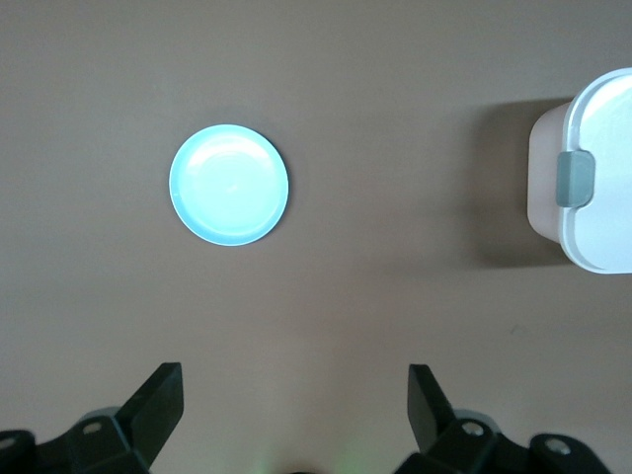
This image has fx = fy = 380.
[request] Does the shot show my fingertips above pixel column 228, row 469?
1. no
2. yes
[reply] 2.
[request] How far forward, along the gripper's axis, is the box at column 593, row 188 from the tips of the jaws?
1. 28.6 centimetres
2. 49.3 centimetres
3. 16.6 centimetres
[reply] 1.
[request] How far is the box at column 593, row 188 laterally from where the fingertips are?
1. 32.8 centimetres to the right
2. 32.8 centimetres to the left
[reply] 1.
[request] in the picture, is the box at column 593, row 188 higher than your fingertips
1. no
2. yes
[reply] 2.
